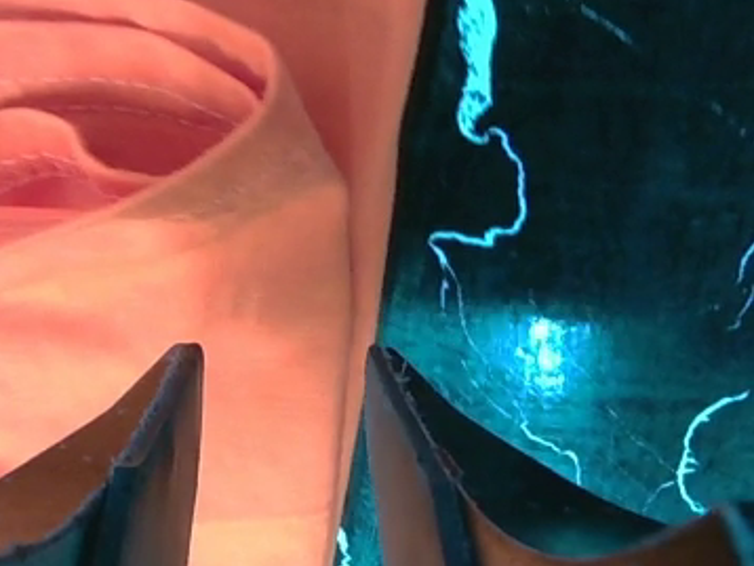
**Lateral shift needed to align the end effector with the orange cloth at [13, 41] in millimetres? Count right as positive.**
-45

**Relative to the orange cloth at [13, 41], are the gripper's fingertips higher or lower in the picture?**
lower

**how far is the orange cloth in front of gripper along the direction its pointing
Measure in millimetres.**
36

